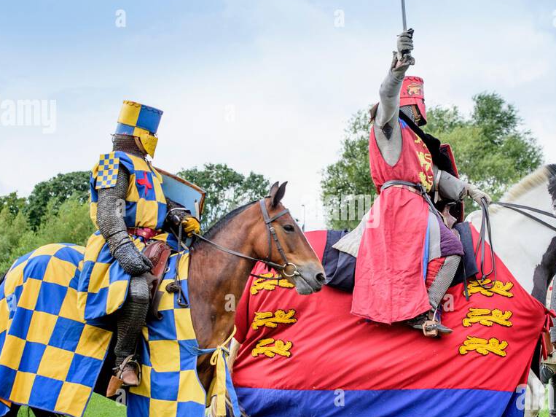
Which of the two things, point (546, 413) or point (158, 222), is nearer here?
point (158, 222)

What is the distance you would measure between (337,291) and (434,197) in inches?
48.2

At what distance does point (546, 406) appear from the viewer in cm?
1587

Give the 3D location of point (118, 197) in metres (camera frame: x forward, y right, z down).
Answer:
(7.01, -1.19, -0.08)

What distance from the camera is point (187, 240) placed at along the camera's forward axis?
748cm

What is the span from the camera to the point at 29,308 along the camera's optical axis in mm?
7199

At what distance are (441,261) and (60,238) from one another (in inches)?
1720

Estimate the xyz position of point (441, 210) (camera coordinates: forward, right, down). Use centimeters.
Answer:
(836, 149, 2)

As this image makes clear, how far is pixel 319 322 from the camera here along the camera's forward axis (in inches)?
316

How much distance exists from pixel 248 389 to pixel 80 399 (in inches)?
66.5

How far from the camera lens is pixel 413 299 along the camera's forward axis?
24.7 feet

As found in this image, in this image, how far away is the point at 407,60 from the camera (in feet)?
23.0

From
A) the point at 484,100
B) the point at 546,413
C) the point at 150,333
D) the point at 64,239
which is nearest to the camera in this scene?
the point at 150,333

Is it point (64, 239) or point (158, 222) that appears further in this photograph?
point (64, 239)

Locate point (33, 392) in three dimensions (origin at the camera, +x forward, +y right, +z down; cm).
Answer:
(703, -183, 138)

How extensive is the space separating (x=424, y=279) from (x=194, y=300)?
6.20 feet

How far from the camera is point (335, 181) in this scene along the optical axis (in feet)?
174

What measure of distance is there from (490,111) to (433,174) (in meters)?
54.4

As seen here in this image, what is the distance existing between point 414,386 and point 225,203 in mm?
49719

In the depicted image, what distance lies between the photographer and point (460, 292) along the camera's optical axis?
7844mm

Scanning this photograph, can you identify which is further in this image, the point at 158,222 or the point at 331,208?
the point at 331,208

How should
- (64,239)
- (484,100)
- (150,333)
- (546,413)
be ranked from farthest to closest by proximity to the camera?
(484,100) → (64,239) → (546,413) → (150,333)

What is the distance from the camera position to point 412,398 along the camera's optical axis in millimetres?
7791
